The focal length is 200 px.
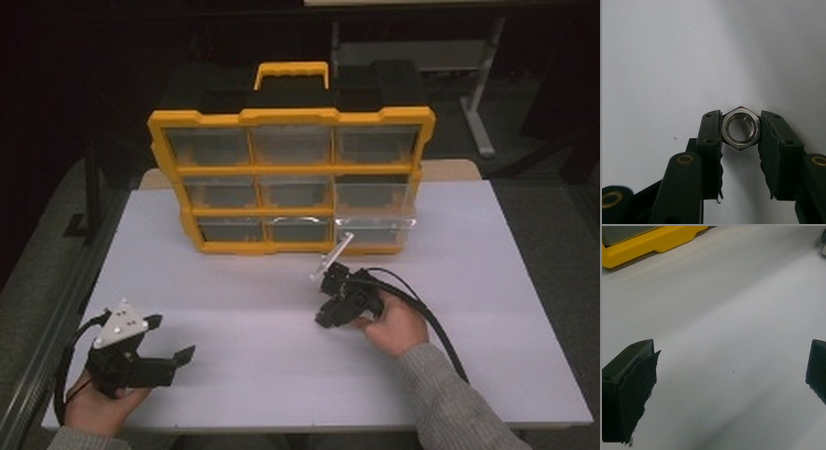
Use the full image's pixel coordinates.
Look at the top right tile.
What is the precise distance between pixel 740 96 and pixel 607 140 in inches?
3.51

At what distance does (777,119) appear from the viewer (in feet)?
0.286

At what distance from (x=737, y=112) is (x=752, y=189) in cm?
4.6

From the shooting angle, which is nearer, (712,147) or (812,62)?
(712,147)

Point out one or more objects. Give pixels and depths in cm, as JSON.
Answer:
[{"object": "small shiny steel hex nut", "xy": [739, 128], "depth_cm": 10.2}]

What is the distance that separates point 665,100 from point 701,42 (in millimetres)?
45

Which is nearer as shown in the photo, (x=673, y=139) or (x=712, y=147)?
(x=712, y=147)

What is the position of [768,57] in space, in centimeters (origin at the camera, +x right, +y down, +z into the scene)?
(3.4, -3.4, 12.4)

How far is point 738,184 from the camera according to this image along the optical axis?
0.370ft

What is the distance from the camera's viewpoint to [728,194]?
11.3cm

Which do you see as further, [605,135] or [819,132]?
[605,135]

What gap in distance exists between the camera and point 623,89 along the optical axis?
0.137 metres

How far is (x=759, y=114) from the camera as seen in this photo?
0.371ft

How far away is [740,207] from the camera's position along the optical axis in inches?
4.34

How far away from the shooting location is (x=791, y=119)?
11.5 centimetres

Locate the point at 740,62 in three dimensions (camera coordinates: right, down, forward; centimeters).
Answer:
(1.7, -3.1, 12.7)

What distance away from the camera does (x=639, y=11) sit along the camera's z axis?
0.147 m
